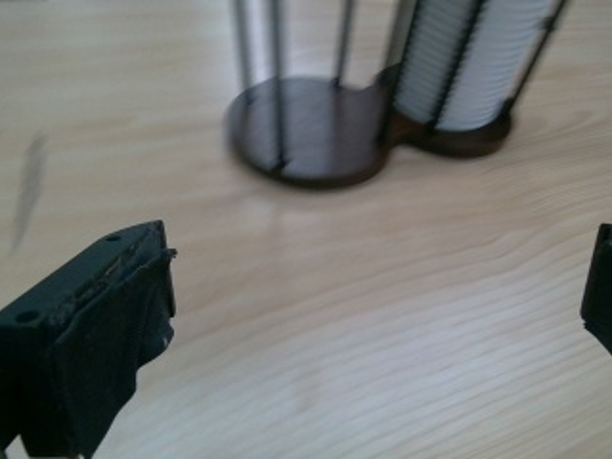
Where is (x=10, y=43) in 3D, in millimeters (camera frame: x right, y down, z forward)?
(-218, -138, 321)

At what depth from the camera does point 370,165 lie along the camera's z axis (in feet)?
0.80

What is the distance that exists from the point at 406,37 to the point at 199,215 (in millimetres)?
142

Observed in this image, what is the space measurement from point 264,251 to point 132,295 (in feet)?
0.45

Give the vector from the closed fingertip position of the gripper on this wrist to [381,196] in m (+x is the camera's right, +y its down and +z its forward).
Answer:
(0.027, -0.022, 0.131)

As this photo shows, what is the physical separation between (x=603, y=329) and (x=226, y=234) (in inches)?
6.70

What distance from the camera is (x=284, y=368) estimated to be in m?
0.17

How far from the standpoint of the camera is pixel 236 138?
0.25m

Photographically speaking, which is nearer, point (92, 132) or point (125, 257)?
point (125, 257)

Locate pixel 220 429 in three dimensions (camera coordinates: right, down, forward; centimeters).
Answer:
(-3.1, 7.4, 15.5)

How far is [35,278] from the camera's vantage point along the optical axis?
193 millimetres

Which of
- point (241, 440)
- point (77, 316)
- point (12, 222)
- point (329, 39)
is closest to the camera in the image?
point (77, 316)

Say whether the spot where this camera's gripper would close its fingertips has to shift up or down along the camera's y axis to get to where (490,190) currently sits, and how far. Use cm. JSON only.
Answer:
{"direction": "up", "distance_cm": 2.7}

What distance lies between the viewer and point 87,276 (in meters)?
0.07

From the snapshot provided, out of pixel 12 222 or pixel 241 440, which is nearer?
pixel 241 440

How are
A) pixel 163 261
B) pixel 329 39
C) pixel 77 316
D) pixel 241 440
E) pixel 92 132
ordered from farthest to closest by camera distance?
pixel 329 39 > pixel 92 132 > pixel 241 440 > pixel 163 261 > pixel 77 316

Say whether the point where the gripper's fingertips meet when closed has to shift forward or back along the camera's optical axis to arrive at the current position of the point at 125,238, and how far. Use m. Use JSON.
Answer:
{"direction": "back", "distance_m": 0.032}

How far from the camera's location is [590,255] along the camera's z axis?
222 millimetres

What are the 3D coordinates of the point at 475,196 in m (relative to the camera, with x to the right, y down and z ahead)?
(0.104, -0.021, 0.248)

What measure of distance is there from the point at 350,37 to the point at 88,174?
25.6 cm

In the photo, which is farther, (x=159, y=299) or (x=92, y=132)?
(x=92, y=132)

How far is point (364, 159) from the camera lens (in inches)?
9.65

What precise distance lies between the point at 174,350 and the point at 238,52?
0.26 m

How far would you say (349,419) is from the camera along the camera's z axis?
15.9cm

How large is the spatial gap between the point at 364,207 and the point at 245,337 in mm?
100

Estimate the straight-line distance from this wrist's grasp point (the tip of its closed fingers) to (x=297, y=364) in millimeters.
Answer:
85

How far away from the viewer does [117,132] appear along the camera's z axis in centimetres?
26.3
